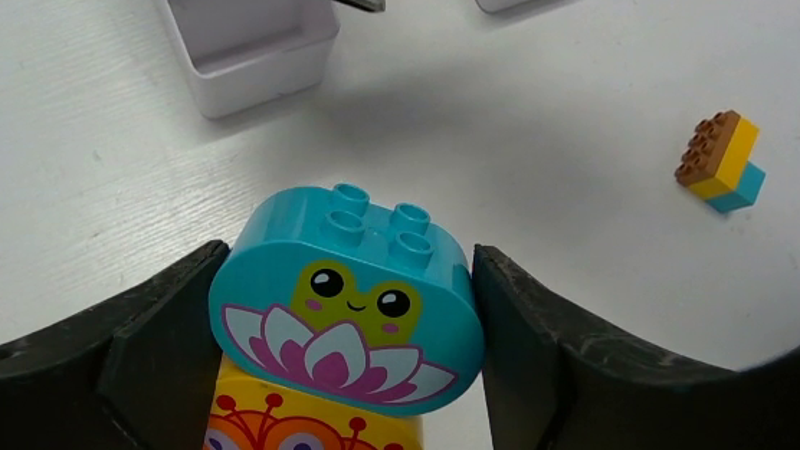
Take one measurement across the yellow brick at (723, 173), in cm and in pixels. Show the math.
Real size ≈ 7.2 cm
Opposite edges: (703, 199), (758, 129)
Size in the image = sqrt((758 - 703)^2 + (199 - 129)^2) = 89 px
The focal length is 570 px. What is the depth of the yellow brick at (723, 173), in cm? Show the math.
Depth = focal length * real size / size in the image = 570 * 7.2 / 89 = 46.1 cm
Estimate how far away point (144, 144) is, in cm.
37.5
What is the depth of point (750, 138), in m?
0.45
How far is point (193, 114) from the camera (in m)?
0.39
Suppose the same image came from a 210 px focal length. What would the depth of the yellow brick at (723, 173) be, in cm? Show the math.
Depth = focal length * real size / size in the image = 210 * 7.2 / 89 = 17.0 cm
